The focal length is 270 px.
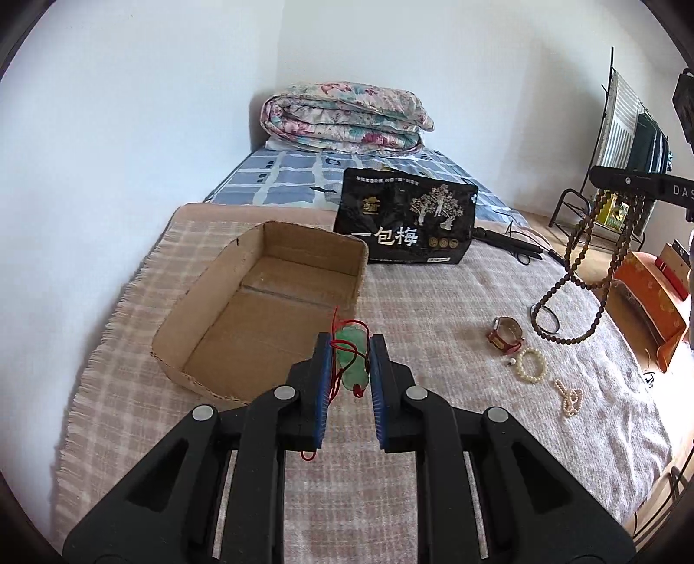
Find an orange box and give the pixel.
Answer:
[651, 295]

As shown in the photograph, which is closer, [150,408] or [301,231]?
[150,408]

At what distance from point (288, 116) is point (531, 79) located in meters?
1.717

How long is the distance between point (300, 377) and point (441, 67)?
5.865 feet

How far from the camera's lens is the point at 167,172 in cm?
42.1

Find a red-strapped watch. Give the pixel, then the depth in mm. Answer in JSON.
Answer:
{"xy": [505, 332], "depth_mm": 344}

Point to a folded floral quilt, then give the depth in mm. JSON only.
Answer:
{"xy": [343, 117], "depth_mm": 988}

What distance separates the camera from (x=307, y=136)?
1.006 meters

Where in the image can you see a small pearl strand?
(571, 401)

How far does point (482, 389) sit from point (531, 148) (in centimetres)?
205.1

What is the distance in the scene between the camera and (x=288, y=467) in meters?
0.189

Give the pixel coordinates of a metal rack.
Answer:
(604,121)

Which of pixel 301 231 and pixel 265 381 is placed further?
pixel 301 231

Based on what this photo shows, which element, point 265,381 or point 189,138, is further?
point 189,138

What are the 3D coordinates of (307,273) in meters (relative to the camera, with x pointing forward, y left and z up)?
(0.392, 0.060, 0.000)

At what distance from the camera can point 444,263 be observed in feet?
1.530

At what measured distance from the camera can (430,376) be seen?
282 mm

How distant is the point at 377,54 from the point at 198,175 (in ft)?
4.183

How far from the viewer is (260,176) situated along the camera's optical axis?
77.8 cm

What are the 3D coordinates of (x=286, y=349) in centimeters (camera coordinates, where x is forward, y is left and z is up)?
(28.4, 6.9, -8.5)

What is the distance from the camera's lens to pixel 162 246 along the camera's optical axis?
1.308 feet

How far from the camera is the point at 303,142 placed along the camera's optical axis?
1021 mm

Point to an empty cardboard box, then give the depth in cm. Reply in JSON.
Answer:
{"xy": [260, 313], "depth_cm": 32.1}
